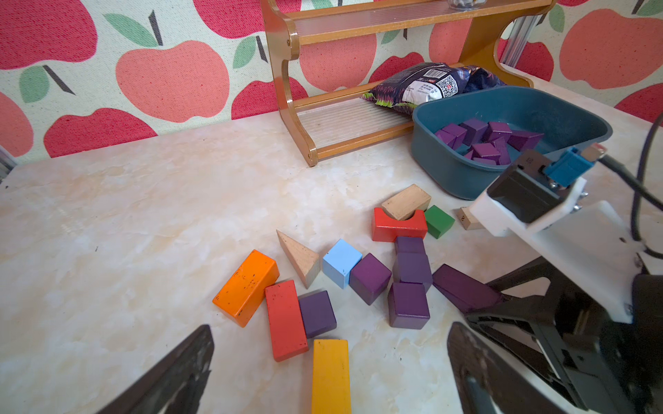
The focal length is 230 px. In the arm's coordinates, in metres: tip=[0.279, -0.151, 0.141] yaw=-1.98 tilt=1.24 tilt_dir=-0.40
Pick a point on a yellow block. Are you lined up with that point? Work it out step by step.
Yellow block: at (330, 376)
Spot straight below the gripper: (330, 384)
Gap right in the picture ≈ -0.001 m
Gap up in the picture ≈ 0.005 m
Picture right, in the arm's axes = (cos(yaw), sin(yaw)) = (cos(-1.98), sin(-1.98)) = (-0.398, -0.917)
Picture up, in the arm's axes = (-sin(yaw), cos(yaw)) = (0.917, -0.398)
Move = gap right × picture right + gap up × picture up = -0.001 × (-0.398, -0.917) + 0.005 × (0.917, -0.398) = (0.005, -0.001) m
New position = tip + move = (0.279, -0.151) + (0.005, -0.001) = (0.284, -0.152) m
Distance to move = √(0.005² + (-0.001)²) = 0.005 m
Lined up (within 0.02 m)? 0.005 < 0.02, so yes
